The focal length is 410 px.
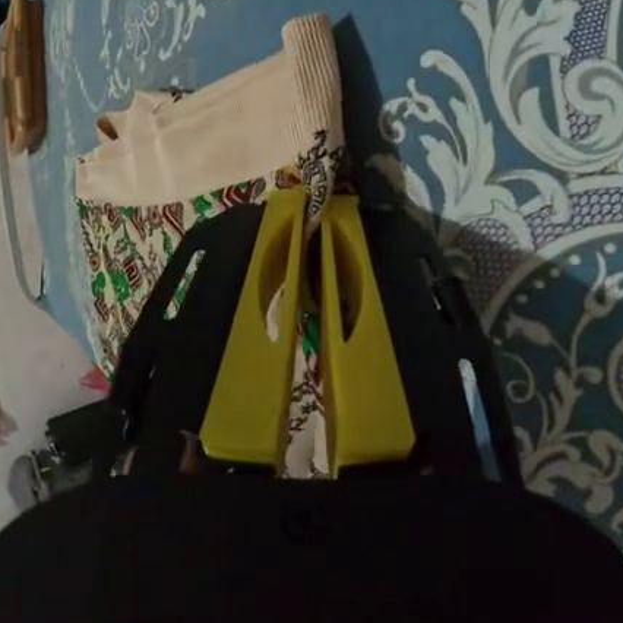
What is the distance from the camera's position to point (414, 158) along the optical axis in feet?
0.651

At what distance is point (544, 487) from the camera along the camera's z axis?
0.200 meters

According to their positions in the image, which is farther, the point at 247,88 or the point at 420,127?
the point at 247,88

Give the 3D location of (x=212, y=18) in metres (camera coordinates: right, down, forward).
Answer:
(-0.088, -0.248, 0.287)

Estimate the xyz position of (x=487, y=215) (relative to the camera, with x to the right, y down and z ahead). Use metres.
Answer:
(0.084, -0.043, 0.181)

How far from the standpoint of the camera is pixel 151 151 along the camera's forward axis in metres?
0.408

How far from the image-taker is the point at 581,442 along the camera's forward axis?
17.9 centimetres

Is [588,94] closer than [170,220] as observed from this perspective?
Yes

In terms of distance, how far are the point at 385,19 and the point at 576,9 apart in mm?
102

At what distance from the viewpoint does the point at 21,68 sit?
0.833 metres

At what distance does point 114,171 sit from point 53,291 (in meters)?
1.107

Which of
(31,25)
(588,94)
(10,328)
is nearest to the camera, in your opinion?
(588,94)

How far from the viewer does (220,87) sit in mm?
278

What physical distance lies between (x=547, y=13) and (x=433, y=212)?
4.37 inches

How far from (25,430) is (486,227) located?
16.276 ft

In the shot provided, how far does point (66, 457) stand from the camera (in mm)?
3606

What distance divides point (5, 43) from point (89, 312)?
3.526 ft

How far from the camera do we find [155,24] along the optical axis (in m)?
0.367

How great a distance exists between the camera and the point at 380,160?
21.4 cm

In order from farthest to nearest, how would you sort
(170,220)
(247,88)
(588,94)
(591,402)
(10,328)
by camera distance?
1. (10,328)
2. (170,220)
3. (247,88)
4. (591,402)
5. (588,94)

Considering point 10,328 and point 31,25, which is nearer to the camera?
point 31,25

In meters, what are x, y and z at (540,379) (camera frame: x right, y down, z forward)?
(0.112, 0.038, 0.188)

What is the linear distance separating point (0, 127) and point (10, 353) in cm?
326.2
